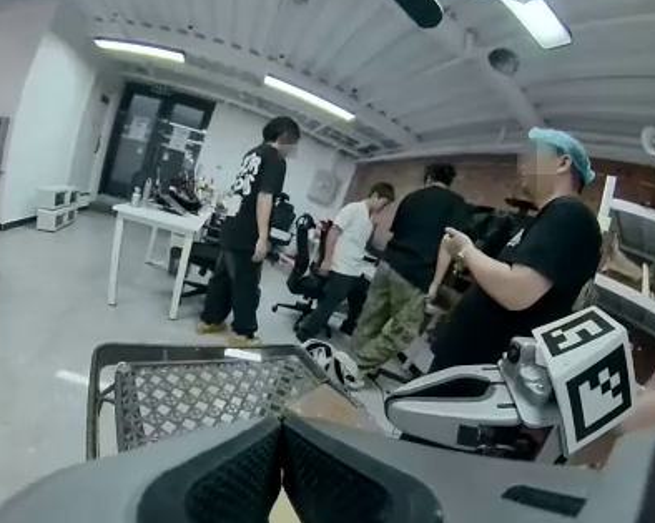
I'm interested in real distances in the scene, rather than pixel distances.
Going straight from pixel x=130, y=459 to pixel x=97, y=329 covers 1.82 metres.
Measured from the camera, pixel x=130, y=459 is 0.05 metres away.
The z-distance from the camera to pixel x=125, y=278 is 1.92 metres.
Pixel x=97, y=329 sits 1.15 metres from the camera.
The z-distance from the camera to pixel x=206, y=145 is 4.41 metres.
